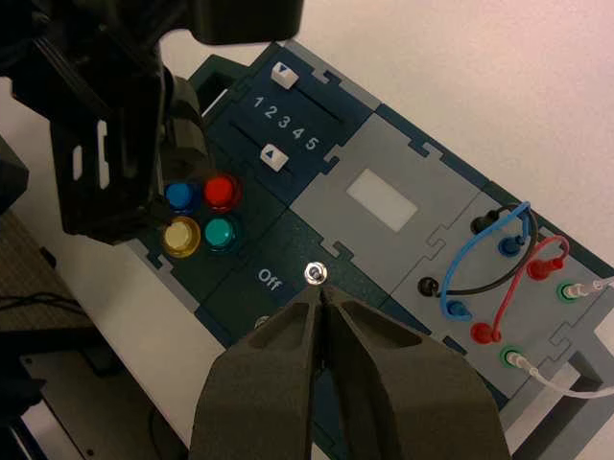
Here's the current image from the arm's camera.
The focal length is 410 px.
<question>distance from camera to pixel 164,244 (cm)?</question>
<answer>31.9 cm.</answer>
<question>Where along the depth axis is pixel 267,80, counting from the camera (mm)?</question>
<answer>332 mm.</answer>
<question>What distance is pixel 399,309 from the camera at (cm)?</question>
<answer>28.3 cm.</answer>
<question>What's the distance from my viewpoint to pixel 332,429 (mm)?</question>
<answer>274 mm.</answer>
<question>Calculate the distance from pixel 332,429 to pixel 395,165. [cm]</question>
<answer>19.1 cm.</answer>
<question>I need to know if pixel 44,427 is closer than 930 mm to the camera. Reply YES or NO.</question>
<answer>YES.</answer>
